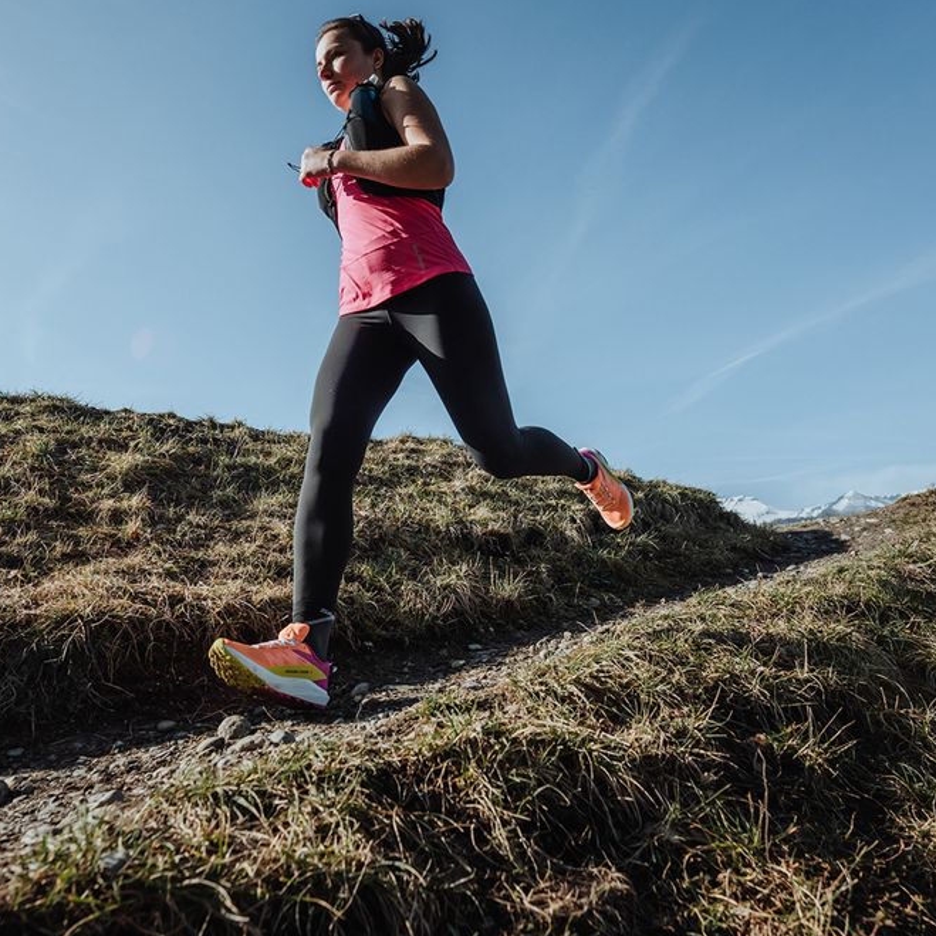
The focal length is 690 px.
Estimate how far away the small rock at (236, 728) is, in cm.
285.2
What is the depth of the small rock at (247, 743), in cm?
259.2
